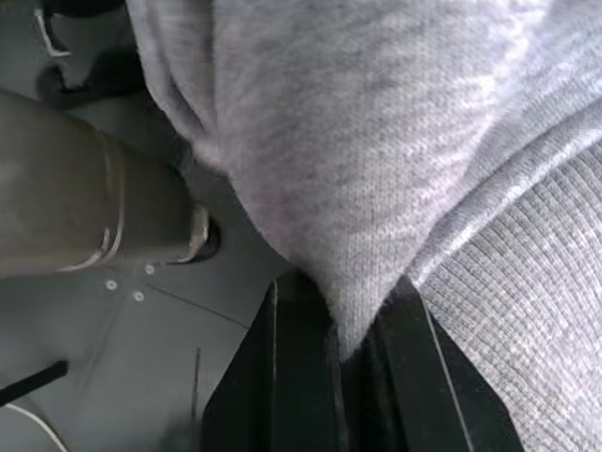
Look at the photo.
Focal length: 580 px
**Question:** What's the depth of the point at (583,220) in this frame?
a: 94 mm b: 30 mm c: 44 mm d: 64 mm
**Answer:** a: 94 mm

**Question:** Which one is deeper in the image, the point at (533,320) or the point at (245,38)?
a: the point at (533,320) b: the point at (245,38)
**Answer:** a: the point at (533,320)

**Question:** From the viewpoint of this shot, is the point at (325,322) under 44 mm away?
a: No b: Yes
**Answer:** a: No

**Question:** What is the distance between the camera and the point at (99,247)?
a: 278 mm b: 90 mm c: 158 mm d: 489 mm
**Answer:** a: 278 mm

